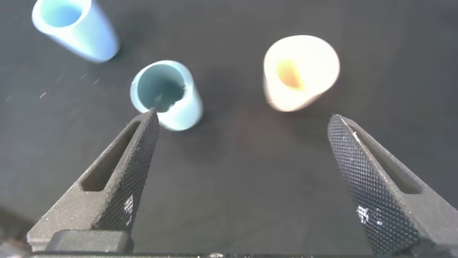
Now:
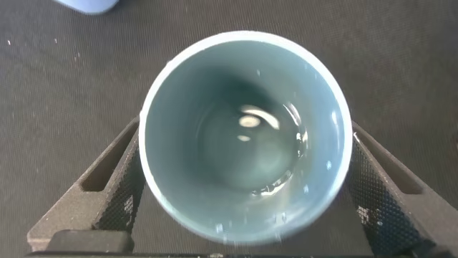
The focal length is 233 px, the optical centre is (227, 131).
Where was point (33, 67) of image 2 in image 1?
[75, 90]
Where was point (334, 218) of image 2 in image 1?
[223, 138]
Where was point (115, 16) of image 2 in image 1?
[115, 62]
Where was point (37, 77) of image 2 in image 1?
[77, 94]
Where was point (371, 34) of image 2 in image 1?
[232, 59]
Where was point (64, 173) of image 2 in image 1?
[93, 137]
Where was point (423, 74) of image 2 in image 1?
[255, 72]
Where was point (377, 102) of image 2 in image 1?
[237, 86]
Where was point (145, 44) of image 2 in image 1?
[131, 73]
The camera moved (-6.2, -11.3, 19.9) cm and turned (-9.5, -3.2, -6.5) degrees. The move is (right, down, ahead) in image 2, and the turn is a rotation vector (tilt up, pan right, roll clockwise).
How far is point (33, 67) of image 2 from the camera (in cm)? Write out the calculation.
In image 1: (75, 90)
Lens distortion: small
With the camera's turn undone = (75, 90) rotated by (9.5, 3.2, 6.5) degrees = (94, 34)
Shift in x = 94 - 33 = 61 px
Pixels from centre = 94 - 227 = -133 px
Depth = (focal length * move right - pixels from centre * move ahead) / shift = (233 * (-6.2) - (-133) * 19.9) / 61 = (-1444.6 - (-2646.7)) / 61 = 1202.1 / 61 = 19.7 cm
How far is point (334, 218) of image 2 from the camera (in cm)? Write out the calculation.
In image 1: (223, 138)
Lens distortion: small
With the camera's turn undone = (223, 138) rotated by (9.5, 3.2, 6.5) degrees = (237, 99)
Shift in y = 99 - 218 = -119 px
Pixels from centre = 99 - 131 = -32 px
Depth = (focal length * move down - pixels from centre * move ahead) / shift = (233 * (-11.3) - (-32) * 19.9) / (-119) = (-2632.9 - (-636.8)) / (-119) = -1996.1 / (-119) = 16.8 cm
